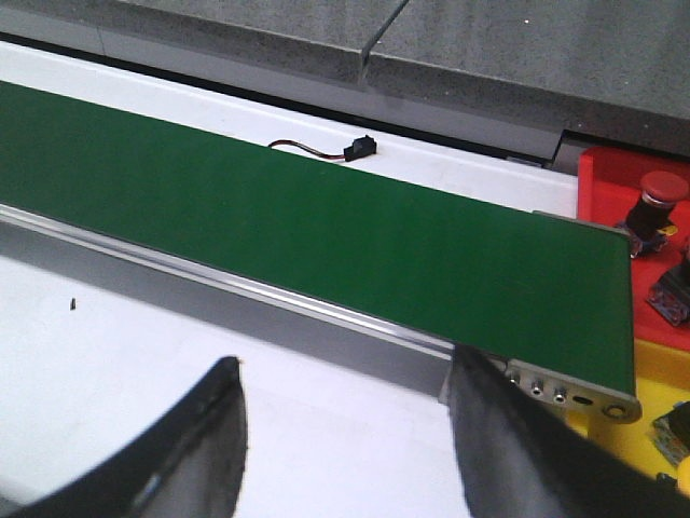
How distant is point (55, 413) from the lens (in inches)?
14.52

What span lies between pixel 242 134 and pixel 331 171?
7.95 inches

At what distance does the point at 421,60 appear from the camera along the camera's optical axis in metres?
0.563

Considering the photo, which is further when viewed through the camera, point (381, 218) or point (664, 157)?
point (664, 157)

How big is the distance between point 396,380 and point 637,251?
0.859 feet

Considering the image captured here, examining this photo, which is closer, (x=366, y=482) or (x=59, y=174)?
(x=366, y=482)

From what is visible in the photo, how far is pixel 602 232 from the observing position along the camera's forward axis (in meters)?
0.419

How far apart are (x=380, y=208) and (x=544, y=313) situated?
147mm

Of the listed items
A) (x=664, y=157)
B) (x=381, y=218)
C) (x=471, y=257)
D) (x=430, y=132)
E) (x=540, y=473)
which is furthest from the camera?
(x=430, y=132)

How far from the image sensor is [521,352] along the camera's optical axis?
1.107 ft

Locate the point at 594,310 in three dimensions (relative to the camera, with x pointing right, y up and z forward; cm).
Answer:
(17.2, -4.3, 36.4)

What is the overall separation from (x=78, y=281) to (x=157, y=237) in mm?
112

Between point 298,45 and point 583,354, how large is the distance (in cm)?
43.6

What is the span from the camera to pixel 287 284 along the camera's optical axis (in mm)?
368

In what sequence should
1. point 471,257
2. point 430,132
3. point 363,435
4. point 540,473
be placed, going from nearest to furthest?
point 540,473 < point 363,435 < point 471,257 < point 430,132

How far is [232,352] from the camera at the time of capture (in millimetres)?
410

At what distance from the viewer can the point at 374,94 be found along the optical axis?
61.5 cm

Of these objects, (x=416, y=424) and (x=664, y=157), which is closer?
(x=416, y=424)

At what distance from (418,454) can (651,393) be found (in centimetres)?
18.5

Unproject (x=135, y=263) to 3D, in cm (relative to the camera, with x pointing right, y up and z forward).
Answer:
(-15.3, -1.3, 39.7)

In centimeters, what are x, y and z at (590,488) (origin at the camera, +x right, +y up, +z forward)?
(3.0, -2.9, 6.4)

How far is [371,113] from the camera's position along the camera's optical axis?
636 mm

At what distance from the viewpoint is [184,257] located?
38.1 cm
